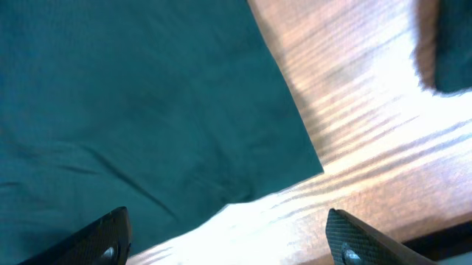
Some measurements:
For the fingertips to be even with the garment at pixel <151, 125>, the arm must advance 11.7 cm.
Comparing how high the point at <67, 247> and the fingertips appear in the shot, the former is lower.
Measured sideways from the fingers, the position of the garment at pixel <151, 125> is 7.1 cm to the left.
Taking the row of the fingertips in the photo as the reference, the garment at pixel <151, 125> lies above it.
